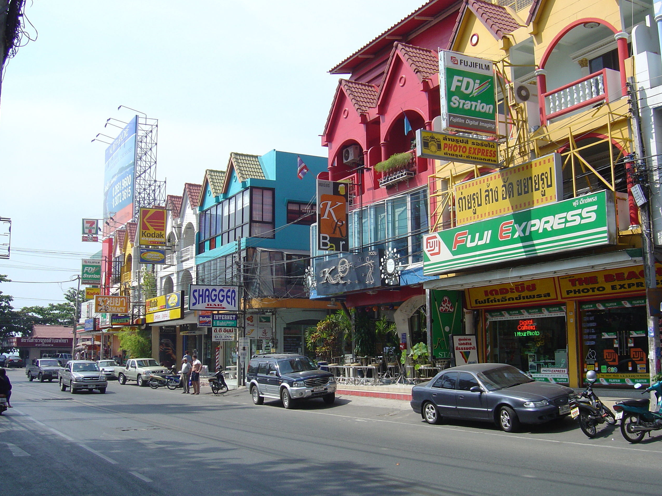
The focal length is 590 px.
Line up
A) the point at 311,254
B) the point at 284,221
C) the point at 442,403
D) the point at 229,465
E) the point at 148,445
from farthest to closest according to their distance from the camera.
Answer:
the point at 284,221
the point at 311,254
the point at 442,403
the point at 148,445
the point at 229,465

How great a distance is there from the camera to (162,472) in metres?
9.47

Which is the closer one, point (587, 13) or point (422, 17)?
point (587, 13)

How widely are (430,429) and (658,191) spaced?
8.26 m

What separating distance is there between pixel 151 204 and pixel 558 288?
48.4m

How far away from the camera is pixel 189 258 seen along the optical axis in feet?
139

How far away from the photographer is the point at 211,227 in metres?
39.5

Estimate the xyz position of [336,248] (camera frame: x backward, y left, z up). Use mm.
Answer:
(-25031, -250, -5)

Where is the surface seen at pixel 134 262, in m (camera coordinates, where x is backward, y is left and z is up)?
(-53.59, 17.94, -1.35)

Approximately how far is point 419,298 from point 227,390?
11127 mm

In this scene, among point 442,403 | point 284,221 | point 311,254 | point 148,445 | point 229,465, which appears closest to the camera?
point 229,465

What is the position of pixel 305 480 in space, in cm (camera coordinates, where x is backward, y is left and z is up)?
(-867, 37, -343)

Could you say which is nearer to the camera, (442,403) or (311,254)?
(442,403)

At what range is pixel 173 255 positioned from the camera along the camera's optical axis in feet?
148

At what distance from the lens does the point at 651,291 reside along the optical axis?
539 inches

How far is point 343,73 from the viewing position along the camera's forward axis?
3084cm

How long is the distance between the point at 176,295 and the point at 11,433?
2443cm

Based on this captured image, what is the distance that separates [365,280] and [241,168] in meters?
15.6

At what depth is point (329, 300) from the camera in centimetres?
2774

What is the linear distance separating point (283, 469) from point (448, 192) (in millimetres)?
13114

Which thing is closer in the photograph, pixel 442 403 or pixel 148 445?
pixel 148 445

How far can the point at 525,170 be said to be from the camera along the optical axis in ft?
56.1

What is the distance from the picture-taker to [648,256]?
45.1 feet
